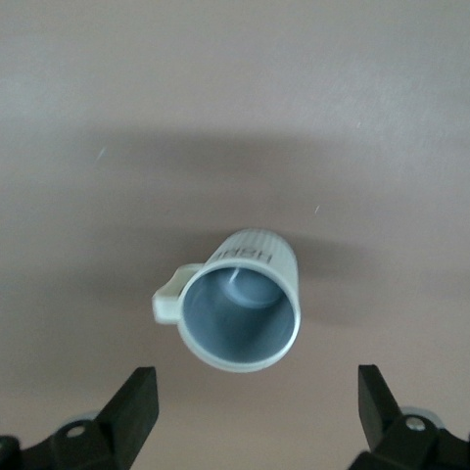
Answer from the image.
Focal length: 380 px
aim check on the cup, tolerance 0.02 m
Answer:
No
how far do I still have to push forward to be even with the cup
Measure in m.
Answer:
0.167 m
